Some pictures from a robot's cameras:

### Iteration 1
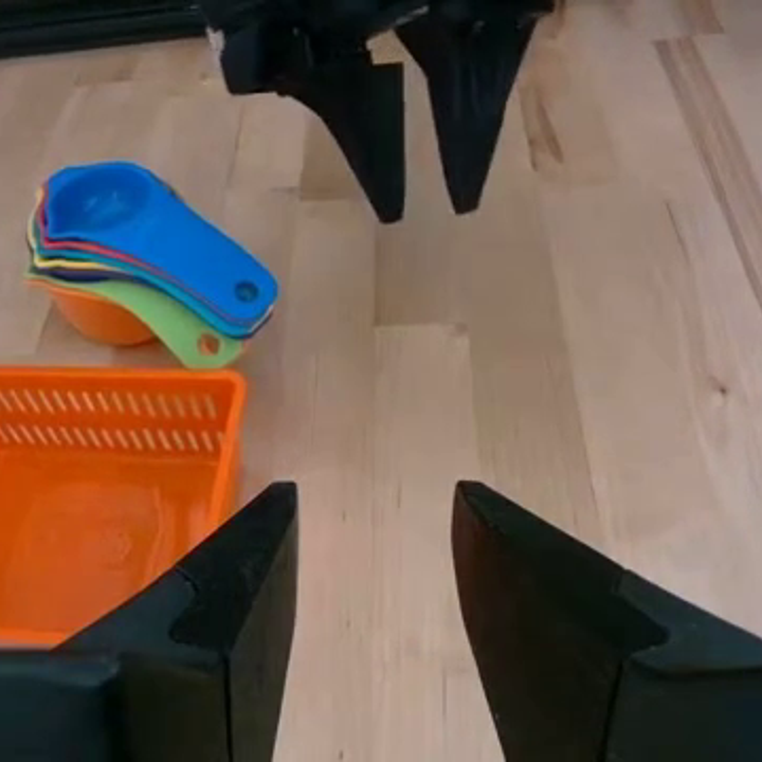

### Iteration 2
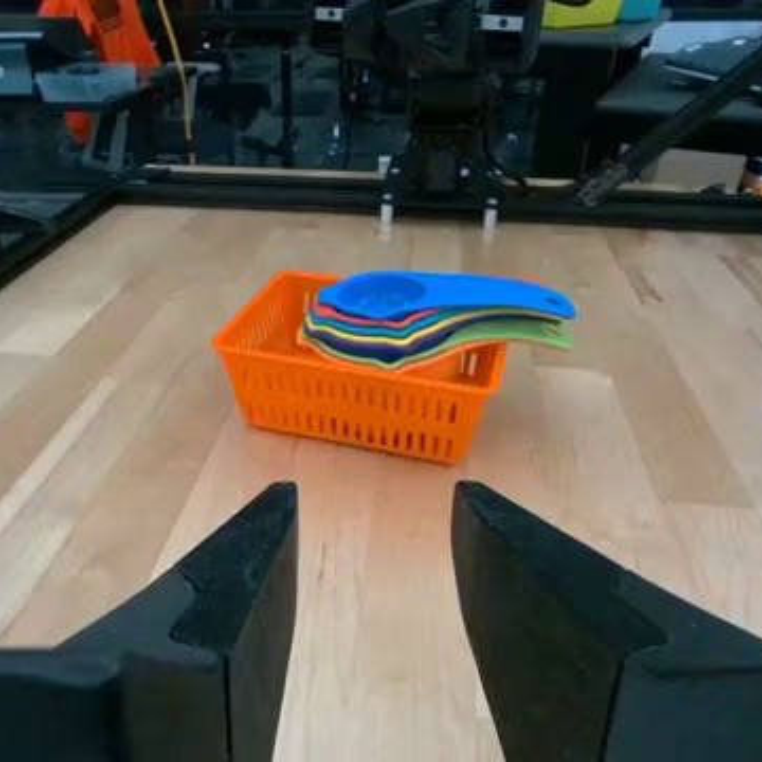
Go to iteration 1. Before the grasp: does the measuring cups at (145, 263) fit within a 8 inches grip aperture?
Yes.
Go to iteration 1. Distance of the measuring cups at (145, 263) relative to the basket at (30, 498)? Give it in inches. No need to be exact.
5
